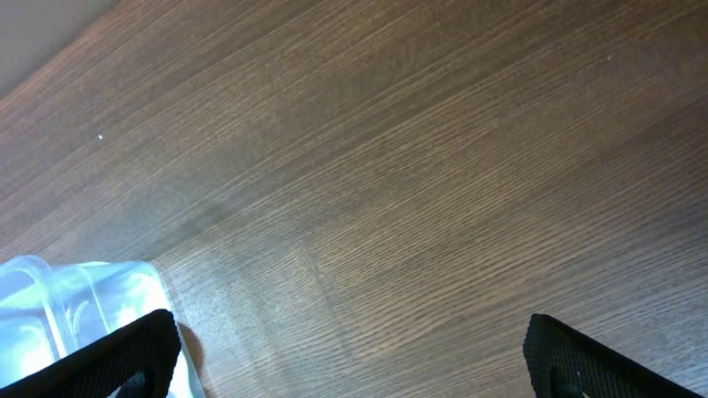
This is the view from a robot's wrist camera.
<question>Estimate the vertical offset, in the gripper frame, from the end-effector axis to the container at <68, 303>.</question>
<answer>15.0 cm down</answer>
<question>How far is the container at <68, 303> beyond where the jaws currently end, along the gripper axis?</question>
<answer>17.9 cm</answer>
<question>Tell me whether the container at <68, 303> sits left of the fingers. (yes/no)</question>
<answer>yes</answer>
